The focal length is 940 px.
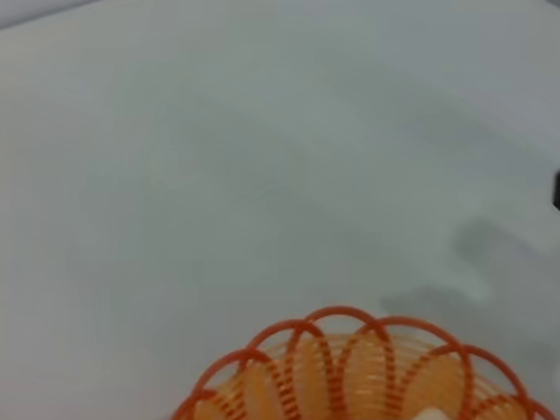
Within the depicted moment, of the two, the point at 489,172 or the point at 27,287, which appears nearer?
the point at 27,287

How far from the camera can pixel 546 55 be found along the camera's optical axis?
0.795 m

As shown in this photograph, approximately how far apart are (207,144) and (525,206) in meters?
0.206

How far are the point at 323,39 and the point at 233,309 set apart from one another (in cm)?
30.6

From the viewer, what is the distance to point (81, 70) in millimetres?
550

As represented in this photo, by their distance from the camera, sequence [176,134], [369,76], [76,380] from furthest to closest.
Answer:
[369,76], [176,134], [76,380]

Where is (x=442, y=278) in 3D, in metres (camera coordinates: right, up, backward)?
(0.087, -0.037, -0.508)

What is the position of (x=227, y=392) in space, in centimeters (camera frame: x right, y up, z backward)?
(-1.9, -6.7, -34.3)

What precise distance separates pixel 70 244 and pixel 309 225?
133mm

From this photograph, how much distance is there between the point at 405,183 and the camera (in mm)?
569

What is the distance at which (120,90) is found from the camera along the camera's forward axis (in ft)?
1.793

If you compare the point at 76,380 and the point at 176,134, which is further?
the point at 176,134

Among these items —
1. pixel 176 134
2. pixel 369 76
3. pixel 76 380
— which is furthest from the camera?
pixel 369 76

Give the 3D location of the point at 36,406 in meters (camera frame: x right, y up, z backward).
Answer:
(-0.093, -0.075, -0.359)

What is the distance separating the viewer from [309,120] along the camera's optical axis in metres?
0.590

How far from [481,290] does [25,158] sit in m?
0.248

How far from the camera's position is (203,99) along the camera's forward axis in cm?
56.8

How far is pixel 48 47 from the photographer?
0.558 metres

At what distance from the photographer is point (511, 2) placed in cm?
86.4

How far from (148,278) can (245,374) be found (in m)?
0.100

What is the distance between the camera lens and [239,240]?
0.476m

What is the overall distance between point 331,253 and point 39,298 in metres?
0.158

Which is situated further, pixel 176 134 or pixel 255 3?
pixel 255 3
